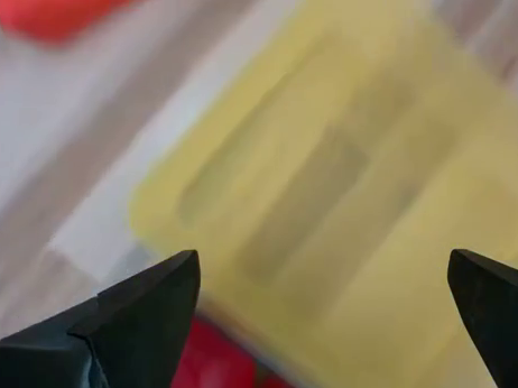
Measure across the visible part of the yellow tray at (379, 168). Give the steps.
Actual size ≈ 25.7 cm
Edge pixels: (269, 350), (517, 100)
Size in pixels = √((517 − 269)² + (350 − 100)²) = 352 px
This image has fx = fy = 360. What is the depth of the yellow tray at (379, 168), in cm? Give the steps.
Depth = focal length × actual size / size in pixels = 360 × 25.7 / 352 = 26.3 cm
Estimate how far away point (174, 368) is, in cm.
9.0
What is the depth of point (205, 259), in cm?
24.5
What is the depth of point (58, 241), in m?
0.234
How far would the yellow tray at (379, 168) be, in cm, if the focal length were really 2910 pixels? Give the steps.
Depth = focal length × actual size / size in pixels = 2910 × 25.7 / 352 = 212.5 cm
